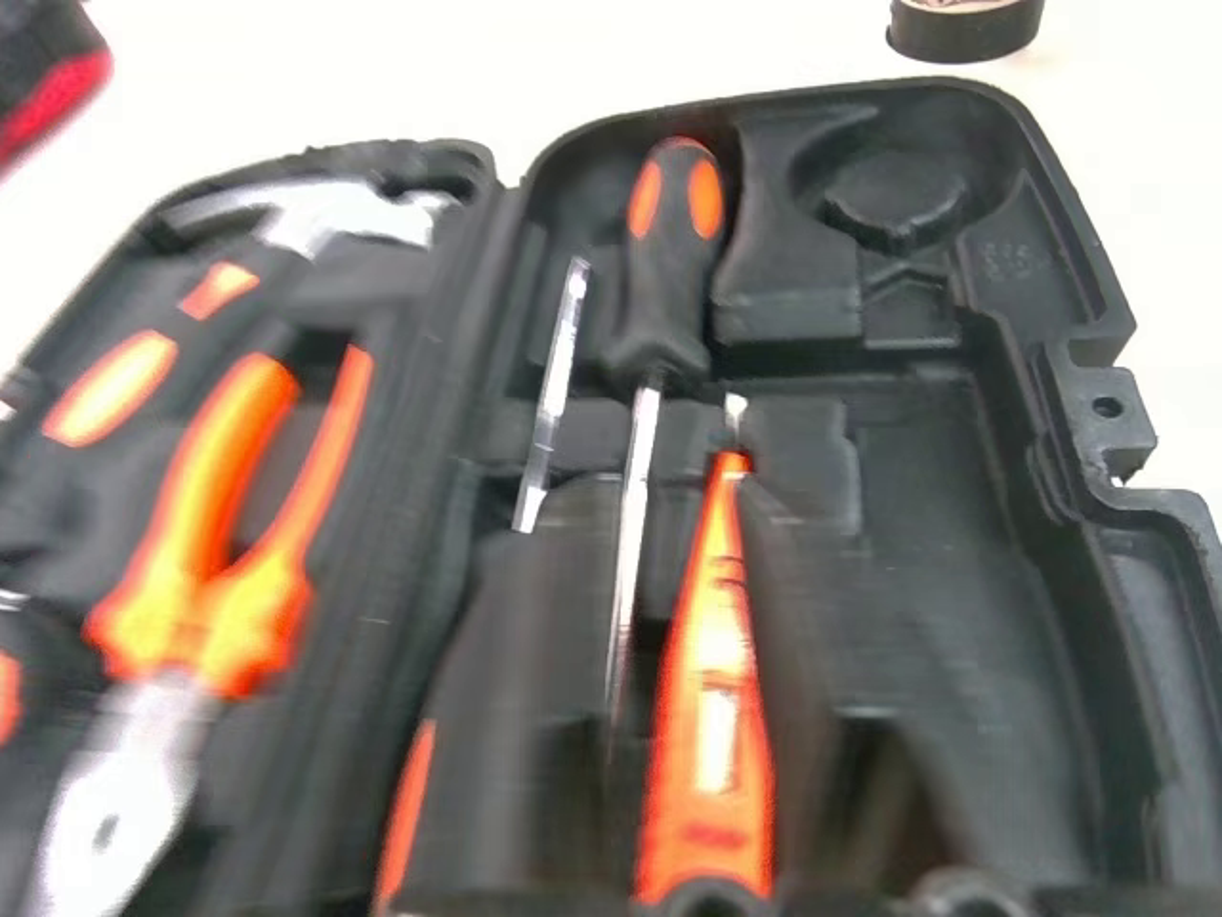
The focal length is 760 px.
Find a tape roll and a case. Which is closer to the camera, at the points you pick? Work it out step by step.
Tape roll: pixel (930, 29), depth ≈ 25.9 cm
Case: pixel (986, 616), depth ≈ 13.7 cm
Comparison: 13.7 < 25.9
Closer: case
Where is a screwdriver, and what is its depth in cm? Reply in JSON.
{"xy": [676, 209], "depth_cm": 19.8}
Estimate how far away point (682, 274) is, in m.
0.185
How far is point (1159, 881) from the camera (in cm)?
10.1
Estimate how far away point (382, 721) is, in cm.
12.9
